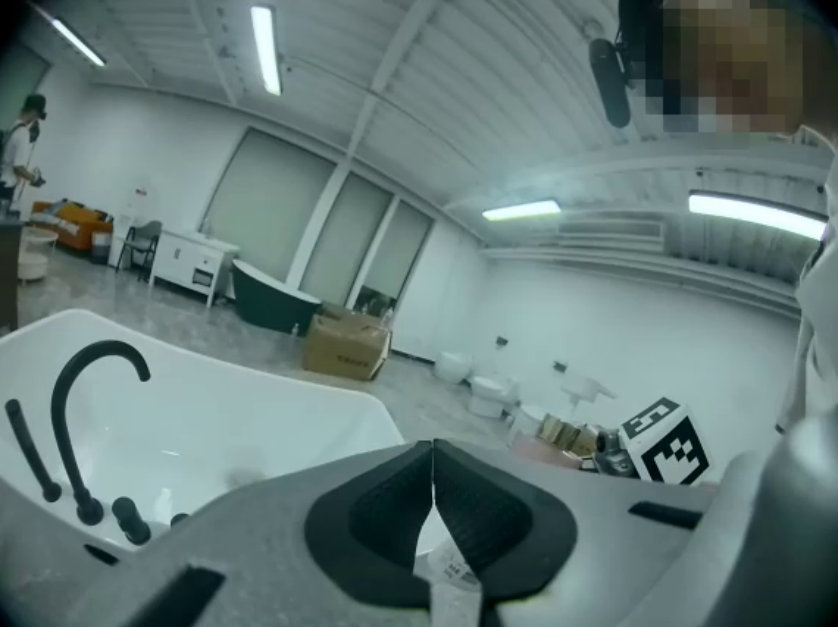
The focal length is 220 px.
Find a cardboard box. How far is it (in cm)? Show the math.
Position in the image: (347, 348)
Edges: (308, 335), (390, 347)
Size in the image = √((390 − 308)² + (347 − 335)²) = 83 px
Real size ≈ 89.1 cm
Distance from the camera = focal length × real size / size in the image = 220 × 89.1 / 83 = 236.2 cm
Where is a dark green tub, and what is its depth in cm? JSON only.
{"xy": [272, 298], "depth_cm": 247.9}
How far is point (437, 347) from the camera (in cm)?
453.4
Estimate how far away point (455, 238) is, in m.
4.160
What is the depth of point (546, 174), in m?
1.875
